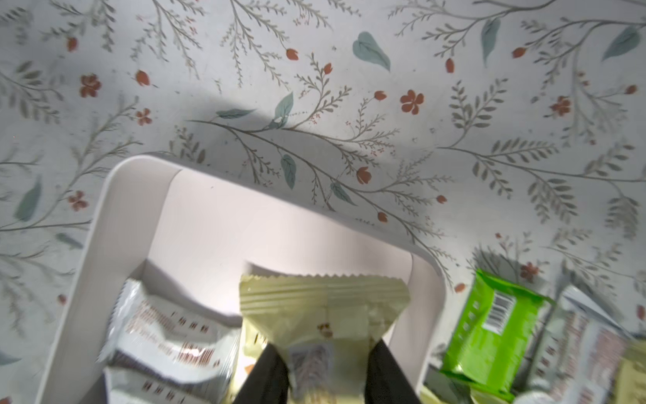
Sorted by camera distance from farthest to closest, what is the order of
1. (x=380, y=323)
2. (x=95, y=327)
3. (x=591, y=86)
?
1. (x=591, y=86)
2. (x=95, y=327)
3. (x=380, y=323)

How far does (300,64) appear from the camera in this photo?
0.632 feet

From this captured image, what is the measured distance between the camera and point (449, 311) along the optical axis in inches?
7.47

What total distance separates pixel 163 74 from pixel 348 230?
17.5cm

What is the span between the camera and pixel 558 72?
18.6cm

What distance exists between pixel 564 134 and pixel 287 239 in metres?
0.216

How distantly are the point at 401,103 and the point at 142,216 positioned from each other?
195 millimetres

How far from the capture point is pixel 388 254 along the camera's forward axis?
7.44 inches

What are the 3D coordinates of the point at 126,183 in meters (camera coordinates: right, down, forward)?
(-0.113, -0.010, 0.152)

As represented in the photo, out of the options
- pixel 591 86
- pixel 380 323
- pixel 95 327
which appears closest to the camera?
pixel 380 323

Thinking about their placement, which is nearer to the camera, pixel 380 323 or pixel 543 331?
pixel 380 323

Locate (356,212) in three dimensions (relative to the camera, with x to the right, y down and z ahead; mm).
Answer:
(25, 7, 190)

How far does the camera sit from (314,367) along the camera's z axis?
7.6 cm

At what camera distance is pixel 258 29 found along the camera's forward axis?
193 mm

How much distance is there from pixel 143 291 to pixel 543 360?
0.274 meters

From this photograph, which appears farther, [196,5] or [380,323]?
[196,5]

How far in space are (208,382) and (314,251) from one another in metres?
0.108

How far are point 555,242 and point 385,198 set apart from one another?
12.9 centimetres

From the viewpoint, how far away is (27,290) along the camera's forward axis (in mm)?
200

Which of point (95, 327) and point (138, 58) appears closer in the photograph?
point (95, 327)

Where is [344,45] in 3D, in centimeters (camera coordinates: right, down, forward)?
(1.6, -10.8, 19.1)

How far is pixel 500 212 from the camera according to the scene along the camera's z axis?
0.188m

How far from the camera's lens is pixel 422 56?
0.190m
